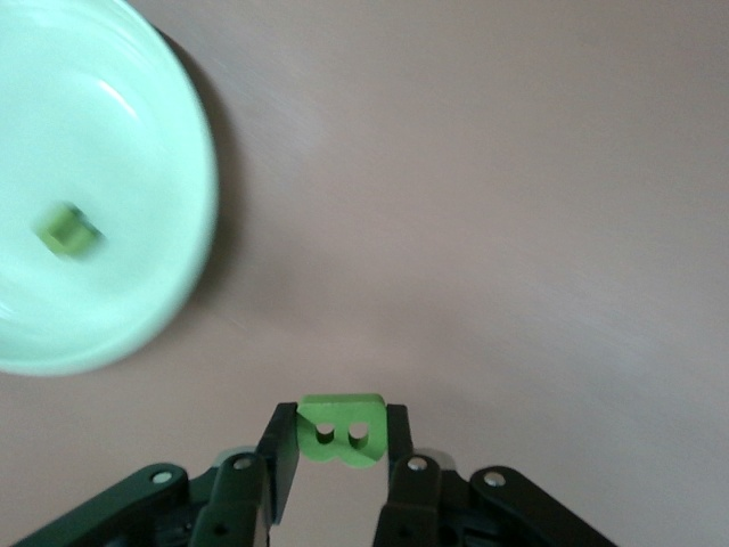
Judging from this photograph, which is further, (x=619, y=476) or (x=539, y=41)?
(x=619, y=476)

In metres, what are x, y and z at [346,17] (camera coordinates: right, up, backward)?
(-0.011, 0.131, -0.220)

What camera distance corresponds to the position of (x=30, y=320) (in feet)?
0.796

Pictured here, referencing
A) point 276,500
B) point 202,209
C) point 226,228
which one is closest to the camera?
point 276,500

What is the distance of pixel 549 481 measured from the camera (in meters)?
0.253

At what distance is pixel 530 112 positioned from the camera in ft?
0.733

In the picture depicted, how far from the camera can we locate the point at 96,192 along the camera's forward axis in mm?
236

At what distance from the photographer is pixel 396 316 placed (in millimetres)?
242

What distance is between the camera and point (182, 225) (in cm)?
23.0

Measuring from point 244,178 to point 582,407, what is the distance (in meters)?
0.224

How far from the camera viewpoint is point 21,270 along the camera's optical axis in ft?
0.799

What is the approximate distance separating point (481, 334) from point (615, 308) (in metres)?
0.073

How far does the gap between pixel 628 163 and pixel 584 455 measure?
162 mm

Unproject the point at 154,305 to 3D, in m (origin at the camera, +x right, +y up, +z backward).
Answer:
(-0.111, -0.014, -0.228)

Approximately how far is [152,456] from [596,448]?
25.8 centimetres

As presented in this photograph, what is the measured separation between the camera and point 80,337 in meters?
0.237

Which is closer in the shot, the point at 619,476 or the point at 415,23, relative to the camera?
the point at 415,23
